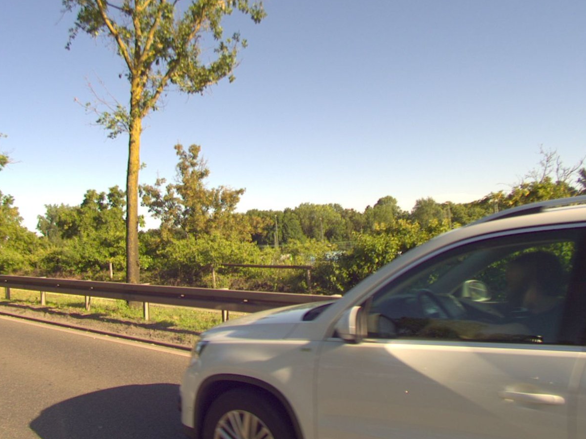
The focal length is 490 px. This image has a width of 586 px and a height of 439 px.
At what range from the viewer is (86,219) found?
26.5 metres

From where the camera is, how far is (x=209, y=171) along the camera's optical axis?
18298 millimetres

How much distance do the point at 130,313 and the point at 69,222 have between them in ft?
70.9

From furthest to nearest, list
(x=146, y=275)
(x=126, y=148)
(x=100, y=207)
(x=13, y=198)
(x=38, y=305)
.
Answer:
(x=13, y=198) > (x=100, y=207) > (x=146, y=275) > (x=38, y=305) > (x=126, y=148)

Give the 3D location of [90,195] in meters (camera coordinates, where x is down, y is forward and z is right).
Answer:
(-1.42, 27.98, -12.25)

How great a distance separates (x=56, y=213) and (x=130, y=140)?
21115 mm

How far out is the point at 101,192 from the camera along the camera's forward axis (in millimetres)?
29551

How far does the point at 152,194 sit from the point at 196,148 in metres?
2.42

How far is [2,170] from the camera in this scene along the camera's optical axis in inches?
656

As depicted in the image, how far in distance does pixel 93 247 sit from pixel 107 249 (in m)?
0.85

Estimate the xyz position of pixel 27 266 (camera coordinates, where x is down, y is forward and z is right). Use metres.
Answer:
(2.01, 20.47, -11.99)

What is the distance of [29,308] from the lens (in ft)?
33.0

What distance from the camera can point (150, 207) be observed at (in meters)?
17.1

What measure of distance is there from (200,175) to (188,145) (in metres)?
1.30

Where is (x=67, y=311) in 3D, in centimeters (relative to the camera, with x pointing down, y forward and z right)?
(185, 961, -476)

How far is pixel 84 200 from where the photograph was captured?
1138 inches

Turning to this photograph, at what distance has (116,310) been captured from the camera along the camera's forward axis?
31.7 ft

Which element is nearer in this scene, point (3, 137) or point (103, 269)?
point (103, 269)

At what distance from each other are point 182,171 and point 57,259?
21.9 ft

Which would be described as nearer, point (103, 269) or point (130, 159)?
point (130, 159)

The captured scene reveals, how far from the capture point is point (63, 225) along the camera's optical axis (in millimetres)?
28052

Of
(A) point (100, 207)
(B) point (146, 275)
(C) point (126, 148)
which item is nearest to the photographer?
(C) point (126, 148)

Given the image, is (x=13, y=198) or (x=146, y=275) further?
(x=13, y=198)
